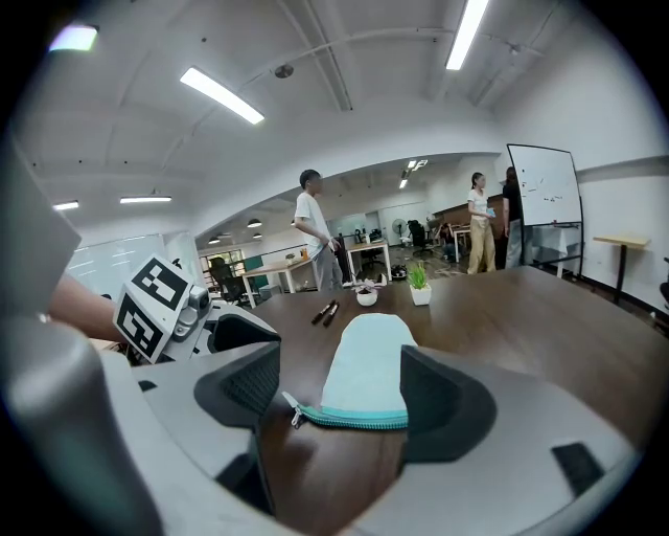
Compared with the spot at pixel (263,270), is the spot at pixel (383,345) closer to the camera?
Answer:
Yes.
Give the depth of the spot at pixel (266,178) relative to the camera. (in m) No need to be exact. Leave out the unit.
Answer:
2.9
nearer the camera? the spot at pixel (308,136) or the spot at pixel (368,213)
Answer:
spot at pixel (308,136)
